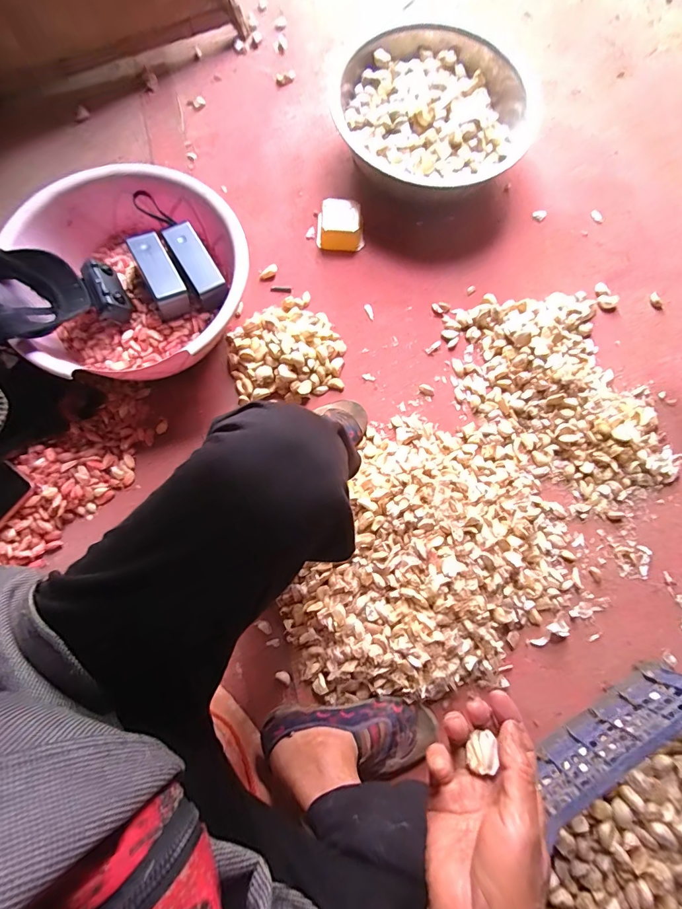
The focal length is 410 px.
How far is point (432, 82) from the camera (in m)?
0.761
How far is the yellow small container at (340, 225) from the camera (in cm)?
77.3
